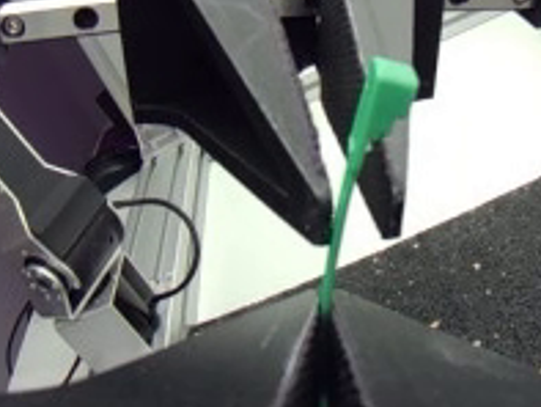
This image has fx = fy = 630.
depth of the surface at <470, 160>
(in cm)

It's roughly 52.4 centimetres from the lens.

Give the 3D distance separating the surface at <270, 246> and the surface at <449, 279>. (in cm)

Roughly 20.0 centimetres.

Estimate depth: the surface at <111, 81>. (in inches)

29.4 inches, roughly.

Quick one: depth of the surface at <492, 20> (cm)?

Looks like 72.3 centimetres.

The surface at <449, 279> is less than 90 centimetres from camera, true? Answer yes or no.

yes

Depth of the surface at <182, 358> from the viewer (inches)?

Close to 2.8 inches.

